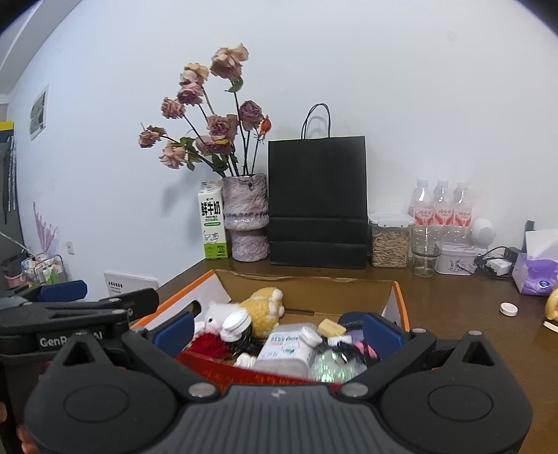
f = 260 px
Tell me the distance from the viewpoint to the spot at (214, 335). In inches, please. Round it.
Approximately 14in.
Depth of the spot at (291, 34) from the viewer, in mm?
Approximately 588mm.
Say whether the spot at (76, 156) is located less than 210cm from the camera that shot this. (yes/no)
Yes.
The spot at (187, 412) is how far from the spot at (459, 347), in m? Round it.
Approximately 0.08m.
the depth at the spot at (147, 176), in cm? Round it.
Approximately 90cm.
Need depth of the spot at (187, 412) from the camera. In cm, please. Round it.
Approximately 5cm.
